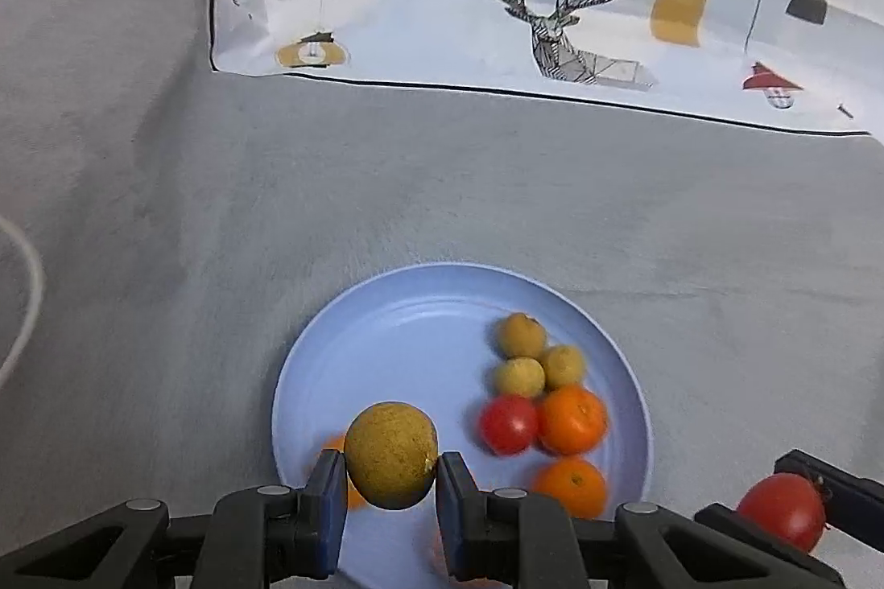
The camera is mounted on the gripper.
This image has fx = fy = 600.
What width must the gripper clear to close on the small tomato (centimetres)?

3.1cm

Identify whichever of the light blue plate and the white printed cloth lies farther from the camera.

The white printed cloth

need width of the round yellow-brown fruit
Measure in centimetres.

2.2cm

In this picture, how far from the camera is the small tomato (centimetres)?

28.8cm

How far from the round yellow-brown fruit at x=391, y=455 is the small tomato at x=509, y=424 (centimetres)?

16.6cm

